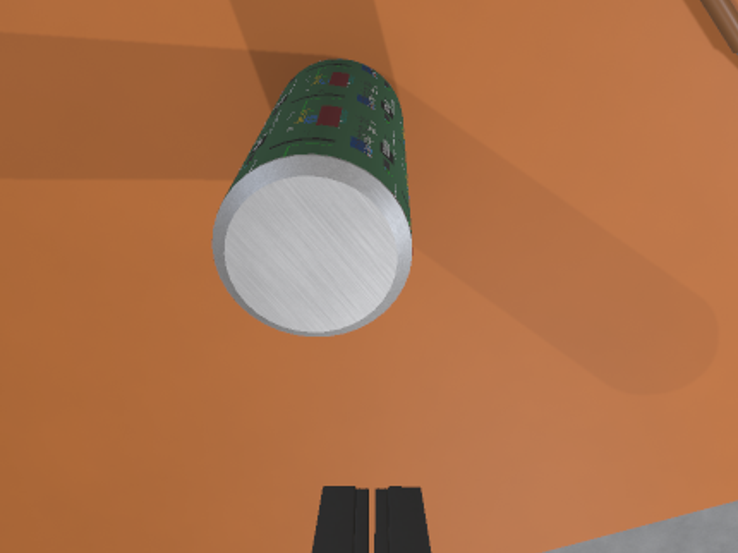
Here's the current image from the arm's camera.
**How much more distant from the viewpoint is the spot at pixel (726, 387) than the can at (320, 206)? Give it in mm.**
Approx. 184 mm

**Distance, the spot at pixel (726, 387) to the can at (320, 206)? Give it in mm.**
Approx. 276 mm

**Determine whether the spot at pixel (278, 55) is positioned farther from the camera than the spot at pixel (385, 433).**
Nope

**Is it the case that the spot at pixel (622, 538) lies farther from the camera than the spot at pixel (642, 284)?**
Yep

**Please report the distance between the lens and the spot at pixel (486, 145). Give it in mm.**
Approx. 312 mm

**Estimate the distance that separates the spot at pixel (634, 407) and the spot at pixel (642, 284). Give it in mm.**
Approx. 72 mm

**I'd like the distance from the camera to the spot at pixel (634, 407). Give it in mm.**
Approx. 373 mm

